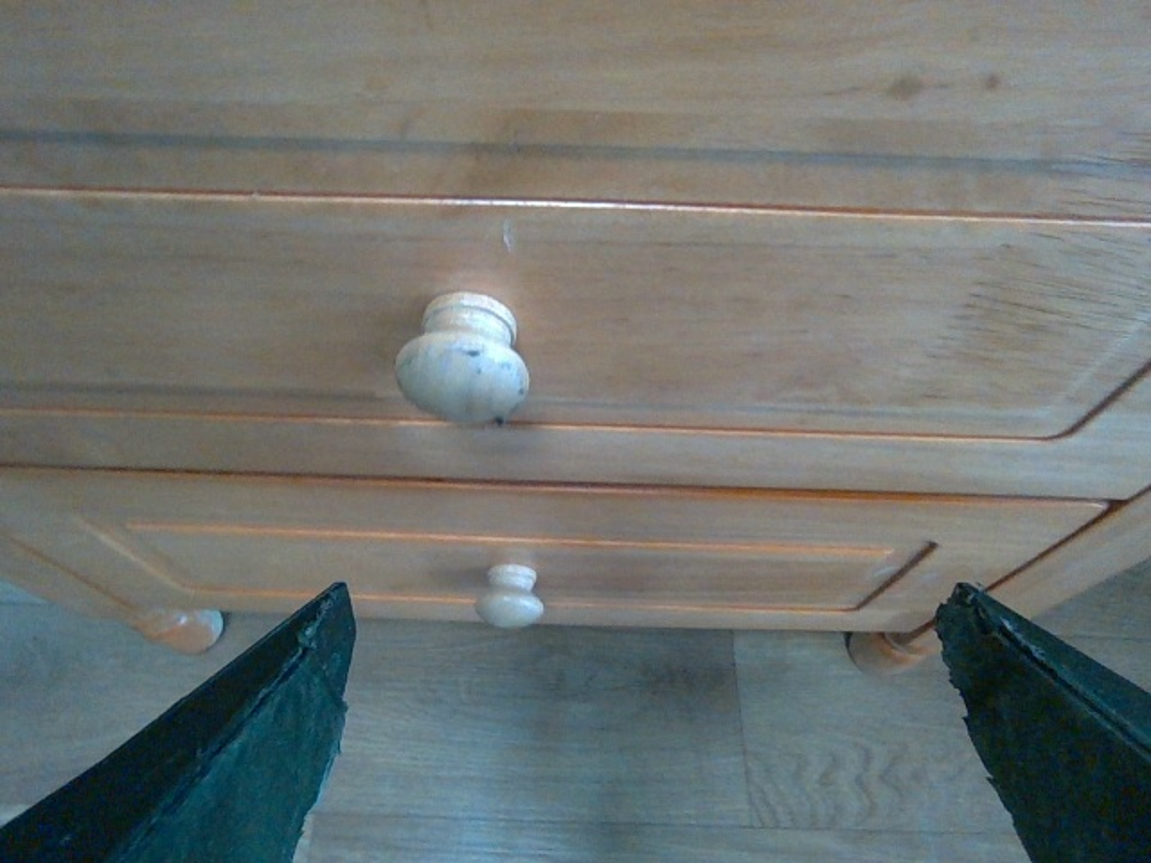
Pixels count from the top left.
What distance is there between the drawer at pixel 621,556 and the round wooden knob at pixel 461,373 in centimetres? Tell me briefly.
Answer: Around 13.9cm, point to point.
Please work out how wide the round wooden knob at pixel 461,373 is. (in centimetres) Tell me briefly.
Answer: I'd put it at 2.2cm.
Report the depth value at the round wooden knob at pixel 461,373. (in centimetres) Tell me briefly.
Answer: Its depth is about 13.0cm.
